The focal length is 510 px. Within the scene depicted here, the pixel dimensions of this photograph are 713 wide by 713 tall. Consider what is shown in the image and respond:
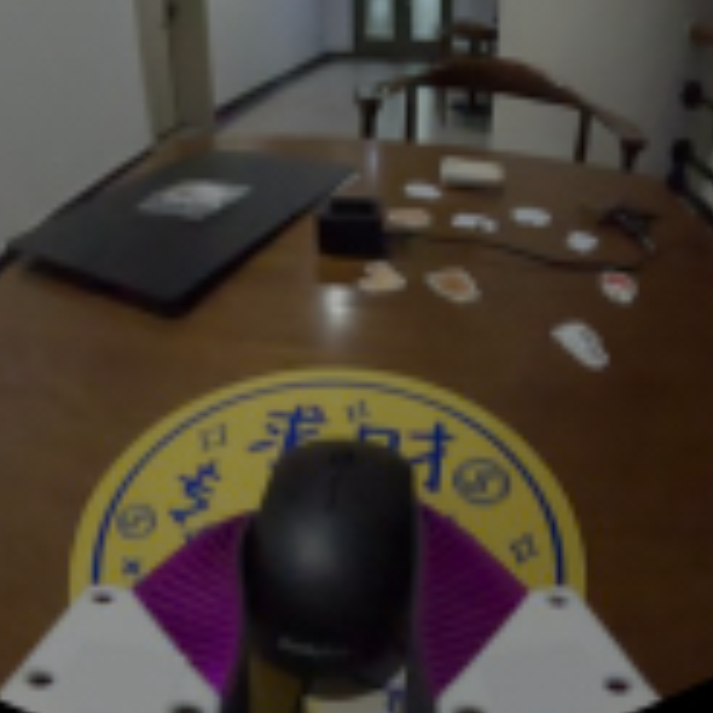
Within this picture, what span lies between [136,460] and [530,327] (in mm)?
253

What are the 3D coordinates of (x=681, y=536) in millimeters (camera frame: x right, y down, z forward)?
(158, 89, 197)

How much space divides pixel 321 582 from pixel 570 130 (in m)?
1.710

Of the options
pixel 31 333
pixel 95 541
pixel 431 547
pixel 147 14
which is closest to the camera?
pixel 431 547

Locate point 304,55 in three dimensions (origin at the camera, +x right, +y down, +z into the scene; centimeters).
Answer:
(-57.4, -350.4, 515.0)

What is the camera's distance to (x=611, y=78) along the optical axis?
1.168 meters

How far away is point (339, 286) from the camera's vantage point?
359 millimetres

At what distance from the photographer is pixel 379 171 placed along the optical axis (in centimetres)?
54.9

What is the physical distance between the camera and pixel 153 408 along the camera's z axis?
26.1 cm

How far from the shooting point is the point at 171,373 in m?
0.284

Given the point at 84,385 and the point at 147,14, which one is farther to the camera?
the point at 147,14

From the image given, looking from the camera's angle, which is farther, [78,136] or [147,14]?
[147,14]

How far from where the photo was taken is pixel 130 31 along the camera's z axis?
2.128 meters

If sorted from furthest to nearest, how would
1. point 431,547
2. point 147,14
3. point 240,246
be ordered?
point 147,14, point 240,246, point 431,547

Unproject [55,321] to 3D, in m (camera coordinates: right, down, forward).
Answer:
(-0.218, -0.024, 0.322)

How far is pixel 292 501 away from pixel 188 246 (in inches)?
12.09

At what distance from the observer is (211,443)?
0.798ft

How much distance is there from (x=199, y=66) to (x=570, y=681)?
12.664 ft

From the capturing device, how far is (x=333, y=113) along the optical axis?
146.34 inches

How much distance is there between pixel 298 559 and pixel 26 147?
7.389 feet

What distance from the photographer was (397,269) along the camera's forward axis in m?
0.378

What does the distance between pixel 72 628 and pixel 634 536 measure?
8.86 inches

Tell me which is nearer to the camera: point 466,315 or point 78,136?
point 466,315
